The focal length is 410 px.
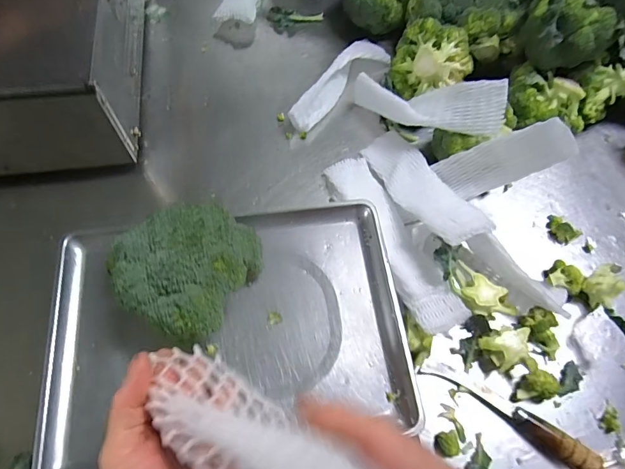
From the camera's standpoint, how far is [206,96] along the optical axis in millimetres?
672

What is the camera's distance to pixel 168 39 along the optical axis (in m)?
0.717

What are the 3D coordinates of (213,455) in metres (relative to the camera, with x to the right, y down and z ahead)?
(-0.051, 0.114, 0.214)

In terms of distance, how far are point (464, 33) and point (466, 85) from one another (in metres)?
0.129

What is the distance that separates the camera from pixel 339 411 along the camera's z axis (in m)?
0.261

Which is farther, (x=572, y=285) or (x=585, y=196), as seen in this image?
(x=585, y=196)

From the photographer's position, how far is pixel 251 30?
29.16 inches

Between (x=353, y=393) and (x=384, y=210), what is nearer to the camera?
(x=353, y=393)

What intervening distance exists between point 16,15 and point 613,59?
2.732 ft

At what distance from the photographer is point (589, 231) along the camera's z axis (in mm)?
601

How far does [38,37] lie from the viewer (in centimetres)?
53.8

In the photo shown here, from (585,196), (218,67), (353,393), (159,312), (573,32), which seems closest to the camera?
(159,312)

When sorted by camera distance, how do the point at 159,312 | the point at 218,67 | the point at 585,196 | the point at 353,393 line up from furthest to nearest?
the point at 218,67
the point at 585,196
the point at 353,393
the point at 159,312

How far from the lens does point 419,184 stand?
0.559 meters

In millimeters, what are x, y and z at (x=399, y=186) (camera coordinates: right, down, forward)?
(121, -67, 573)

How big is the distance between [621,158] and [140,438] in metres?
0.751

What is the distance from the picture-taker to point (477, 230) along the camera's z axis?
1.580ft

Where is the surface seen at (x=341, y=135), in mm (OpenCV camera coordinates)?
(47, -158, 662)

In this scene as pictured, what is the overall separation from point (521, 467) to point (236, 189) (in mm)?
500

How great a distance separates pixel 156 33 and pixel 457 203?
0.586 m

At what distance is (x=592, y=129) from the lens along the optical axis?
0.682 metres

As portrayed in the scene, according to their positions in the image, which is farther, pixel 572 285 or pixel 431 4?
pixel 431 4

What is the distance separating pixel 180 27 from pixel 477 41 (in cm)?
50.0
